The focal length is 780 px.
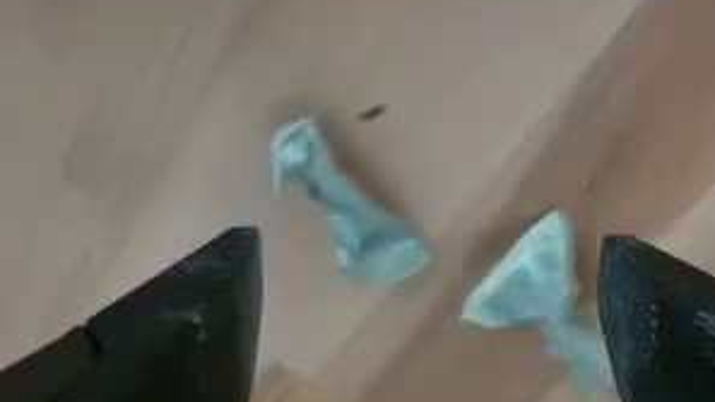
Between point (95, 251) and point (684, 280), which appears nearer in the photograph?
point (684, 280)

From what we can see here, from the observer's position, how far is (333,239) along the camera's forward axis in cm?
20.0

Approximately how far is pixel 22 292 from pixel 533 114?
147 millimetres

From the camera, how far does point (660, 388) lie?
8.9cm

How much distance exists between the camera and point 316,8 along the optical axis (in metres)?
0.17

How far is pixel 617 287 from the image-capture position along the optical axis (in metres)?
0.10

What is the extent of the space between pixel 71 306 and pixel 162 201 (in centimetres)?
4.7

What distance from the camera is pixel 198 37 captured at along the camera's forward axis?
0.584 feet

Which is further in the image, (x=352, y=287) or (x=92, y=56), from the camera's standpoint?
(x=352, y=287)

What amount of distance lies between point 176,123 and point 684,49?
12.0 centimetres

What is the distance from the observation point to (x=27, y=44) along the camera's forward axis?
18.2 cm

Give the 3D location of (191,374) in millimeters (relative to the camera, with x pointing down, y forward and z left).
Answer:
(16, 76, 16)

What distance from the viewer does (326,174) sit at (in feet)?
0.61

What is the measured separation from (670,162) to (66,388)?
6.13 inches

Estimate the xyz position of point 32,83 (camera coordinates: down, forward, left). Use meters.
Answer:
(-0.029, 0.187, 0.078)

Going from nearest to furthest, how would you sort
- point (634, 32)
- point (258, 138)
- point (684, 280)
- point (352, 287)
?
1. point (684, 280)
2. point (634, 32)
3. point (258, 138)
4. point (352, 287)

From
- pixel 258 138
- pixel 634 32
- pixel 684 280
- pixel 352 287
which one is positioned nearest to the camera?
pixel 684 280

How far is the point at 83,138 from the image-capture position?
194 mm

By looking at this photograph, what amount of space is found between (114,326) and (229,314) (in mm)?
13

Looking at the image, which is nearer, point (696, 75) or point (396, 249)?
point (696, 75)

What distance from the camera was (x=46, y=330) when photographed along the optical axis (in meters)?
0.23

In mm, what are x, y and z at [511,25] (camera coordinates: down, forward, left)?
(-39, 170, -34)

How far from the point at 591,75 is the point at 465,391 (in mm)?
99
